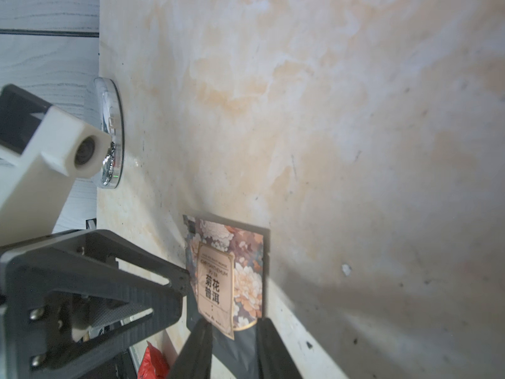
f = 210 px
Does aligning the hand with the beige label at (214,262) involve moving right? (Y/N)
N
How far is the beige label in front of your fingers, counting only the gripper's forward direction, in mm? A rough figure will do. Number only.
51
